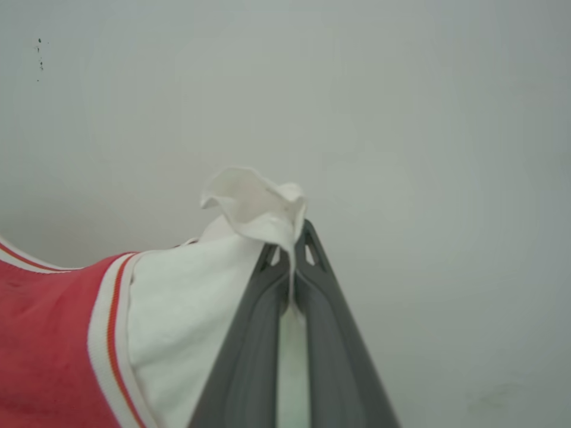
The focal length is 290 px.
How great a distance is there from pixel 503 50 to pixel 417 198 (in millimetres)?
192

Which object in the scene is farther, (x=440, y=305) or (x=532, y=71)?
(x=440, y=305)

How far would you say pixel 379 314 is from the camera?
41.0cm

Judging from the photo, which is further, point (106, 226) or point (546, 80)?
point (106, 226)

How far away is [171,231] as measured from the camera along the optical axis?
1.270ft

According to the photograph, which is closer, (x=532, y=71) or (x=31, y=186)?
(x=532, y=71)

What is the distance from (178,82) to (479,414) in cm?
61.0

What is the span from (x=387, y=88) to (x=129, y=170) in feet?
1.09

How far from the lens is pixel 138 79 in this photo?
34.1cm

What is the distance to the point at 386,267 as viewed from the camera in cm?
39.3

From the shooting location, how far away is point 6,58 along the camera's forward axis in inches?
13.21

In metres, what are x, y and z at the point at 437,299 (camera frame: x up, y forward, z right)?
(-0.120, 0.402, 0.212)

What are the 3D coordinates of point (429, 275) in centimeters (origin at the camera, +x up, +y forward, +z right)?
(-8.4, 39.4, 19.7)

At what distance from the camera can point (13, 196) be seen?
38.0 cm

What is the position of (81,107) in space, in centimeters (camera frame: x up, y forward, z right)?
(13.1, 35.1, -25.2)

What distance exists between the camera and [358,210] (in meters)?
0.38

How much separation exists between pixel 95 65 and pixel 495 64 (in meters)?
0.47

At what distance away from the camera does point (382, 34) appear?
32.1 cm

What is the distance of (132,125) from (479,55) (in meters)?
0.42

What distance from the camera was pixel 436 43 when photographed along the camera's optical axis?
32.1 cm

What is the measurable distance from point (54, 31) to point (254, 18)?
0.781 ft
